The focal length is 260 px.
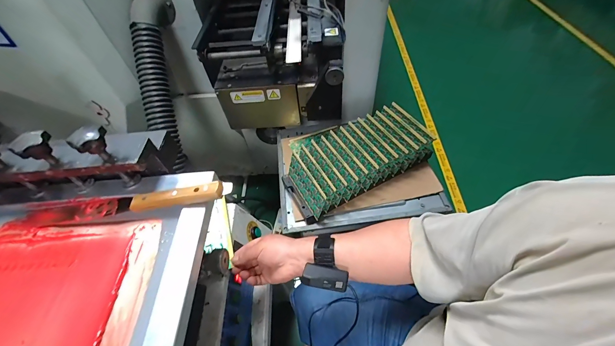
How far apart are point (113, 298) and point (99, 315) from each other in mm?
18

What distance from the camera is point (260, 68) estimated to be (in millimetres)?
805

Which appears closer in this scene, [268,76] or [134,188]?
[134,188]

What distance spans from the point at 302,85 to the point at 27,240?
65.1cm

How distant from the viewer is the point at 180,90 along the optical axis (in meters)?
1.019

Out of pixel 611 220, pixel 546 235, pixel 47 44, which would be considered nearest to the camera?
pixel 611 220

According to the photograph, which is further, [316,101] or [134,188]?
[316,101]

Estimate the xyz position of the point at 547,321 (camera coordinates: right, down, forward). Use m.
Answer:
(0.181, 0.112, 0.198)

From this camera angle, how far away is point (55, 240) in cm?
32.2

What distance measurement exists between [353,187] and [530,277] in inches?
18.51

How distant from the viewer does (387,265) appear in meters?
0.423

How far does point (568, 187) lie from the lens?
0.222 metres

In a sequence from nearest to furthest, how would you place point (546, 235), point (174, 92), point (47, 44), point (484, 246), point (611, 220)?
1. point (611, 220)
2. point (546, 235)
3. point (484, 246)
4. point (47, 44)
5. point (174, 92)

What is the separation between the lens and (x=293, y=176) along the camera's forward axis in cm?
75.8

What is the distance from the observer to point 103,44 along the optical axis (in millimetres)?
658

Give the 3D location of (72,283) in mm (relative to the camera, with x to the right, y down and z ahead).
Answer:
(-260, 122, 290)

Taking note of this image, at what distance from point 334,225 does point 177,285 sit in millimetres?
484

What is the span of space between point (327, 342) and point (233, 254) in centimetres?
34.9

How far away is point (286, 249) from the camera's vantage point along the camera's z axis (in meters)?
0.452

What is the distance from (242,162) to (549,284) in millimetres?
1269

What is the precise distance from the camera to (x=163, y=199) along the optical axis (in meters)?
0.313

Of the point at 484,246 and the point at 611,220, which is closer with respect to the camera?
the point at 611,220

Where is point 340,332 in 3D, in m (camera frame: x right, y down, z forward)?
(0.079, 0.383, 0.629)
